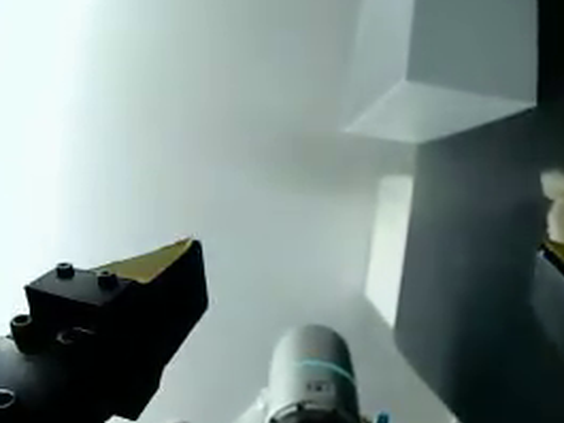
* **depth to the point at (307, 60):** 1.60 metres.
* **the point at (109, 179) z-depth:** 1.64 metres.
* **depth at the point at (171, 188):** 1.64 metres.
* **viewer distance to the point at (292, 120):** 1.62 metres.
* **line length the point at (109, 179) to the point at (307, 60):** 0.88 metres.
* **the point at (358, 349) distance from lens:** 1.71 metres.
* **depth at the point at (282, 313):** 1.69 metres.
